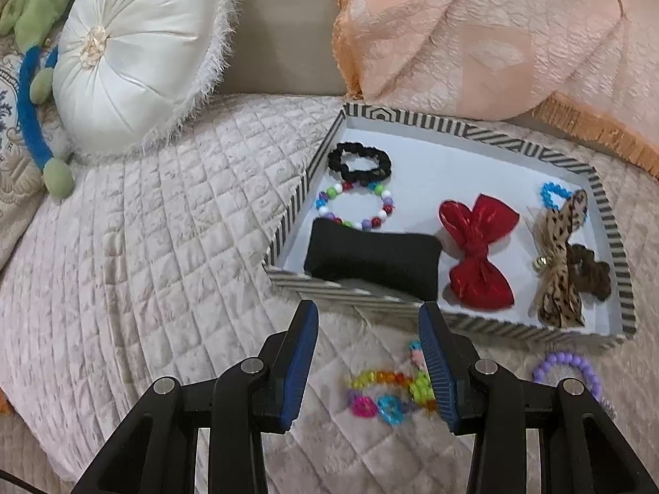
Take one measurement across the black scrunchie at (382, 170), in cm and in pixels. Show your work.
Actual size ≈ 7.0 cm
Opposite edges: (328, 154), (390, 174)
Size in the image = √((390 − 328)² + (174 − 154)²) = 65 px
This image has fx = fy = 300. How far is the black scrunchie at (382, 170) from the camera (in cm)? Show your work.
Depth = focal length × actual size ÷ size in the image = 300 × 7.0 ÷ 65 = 32.3 cm
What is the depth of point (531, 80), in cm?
31.9
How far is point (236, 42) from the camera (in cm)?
39.0
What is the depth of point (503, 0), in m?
0.271
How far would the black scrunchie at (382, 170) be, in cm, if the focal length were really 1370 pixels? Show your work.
Depth = focal length × actual size ÷ size in the image = 1370 × 7.0 ÷ 65 = 147.5 cm
